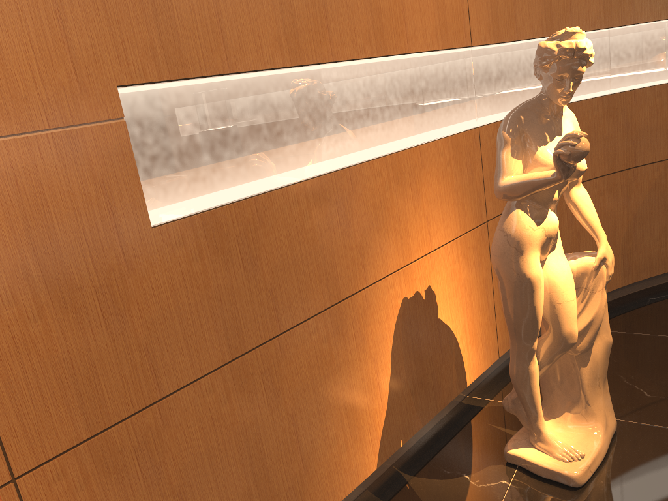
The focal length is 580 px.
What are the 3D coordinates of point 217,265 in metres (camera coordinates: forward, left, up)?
(1.88, 0.38, -0.05)

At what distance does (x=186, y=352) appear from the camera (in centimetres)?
182

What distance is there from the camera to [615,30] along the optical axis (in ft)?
12.0

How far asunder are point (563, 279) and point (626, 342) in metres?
1.50

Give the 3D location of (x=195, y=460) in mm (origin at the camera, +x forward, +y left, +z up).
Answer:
(1872, 449, -679)

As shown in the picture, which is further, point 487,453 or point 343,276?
point 487,453

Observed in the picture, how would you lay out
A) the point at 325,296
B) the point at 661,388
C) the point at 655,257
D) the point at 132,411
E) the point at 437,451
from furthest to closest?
1. the point at 655,257
2. the point at 661,388
3. the point at 437,451
4. the point at 325,296
5. the point at 132,411

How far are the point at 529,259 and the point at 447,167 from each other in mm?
760

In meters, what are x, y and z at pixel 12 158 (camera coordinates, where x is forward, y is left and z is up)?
(1.41, 0.79, 0.23)

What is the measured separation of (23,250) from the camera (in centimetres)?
145

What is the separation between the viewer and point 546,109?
223 cm

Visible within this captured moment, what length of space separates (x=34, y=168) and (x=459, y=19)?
84.6 inches

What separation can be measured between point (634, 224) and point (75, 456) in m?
3.80

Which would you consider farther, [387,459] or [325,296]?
[387,459]

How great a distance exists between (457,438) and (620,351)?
128 centimetres

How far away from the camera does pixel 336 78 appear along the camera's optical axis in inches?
88.0

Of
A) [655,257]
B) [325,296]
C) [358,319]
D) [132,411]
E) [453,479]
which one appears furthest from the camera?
[655,257]

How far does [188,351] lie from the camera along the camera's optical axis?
1823mm

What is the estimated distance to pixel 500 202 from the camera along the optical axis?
3256mm

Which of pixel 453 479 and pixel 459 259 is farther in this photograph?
pixel 459 259

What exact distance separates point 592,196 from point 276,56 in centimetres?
264

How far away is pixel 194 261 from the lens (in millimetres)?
1818

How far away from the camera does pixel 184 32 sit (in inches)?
68.3
